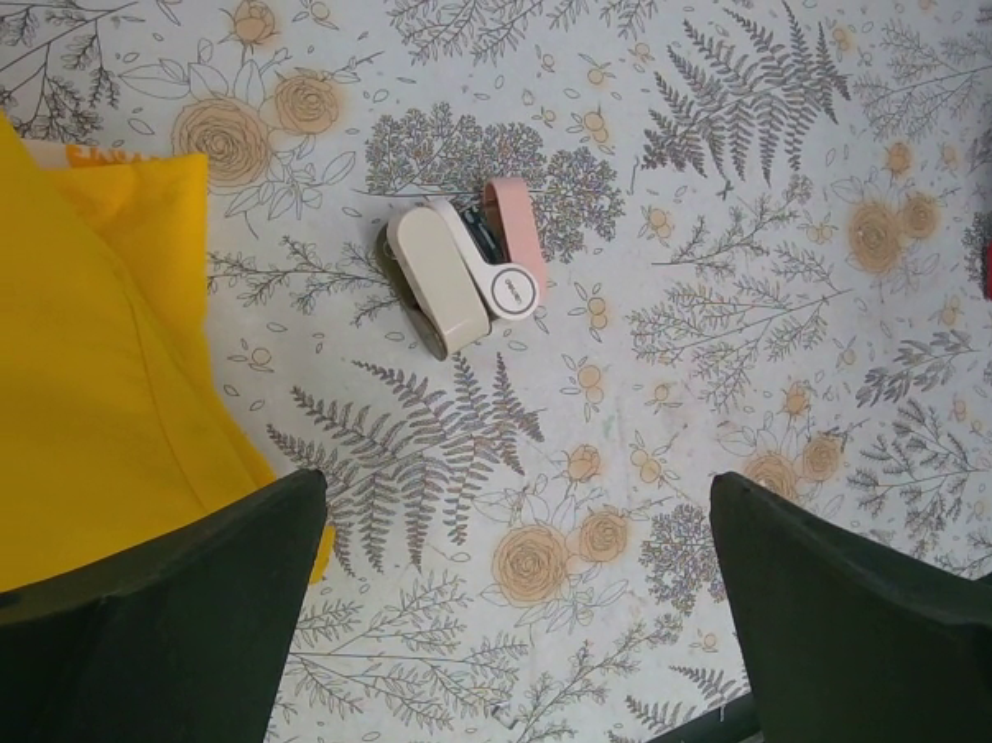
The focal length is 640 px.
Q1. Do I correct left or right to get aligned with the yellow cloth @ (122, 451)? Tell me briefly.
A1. Left, as far as I can tell.

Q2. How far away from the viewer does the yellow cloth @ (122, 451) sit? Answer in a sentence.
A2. It's roughly 19.3 cm from the lens.

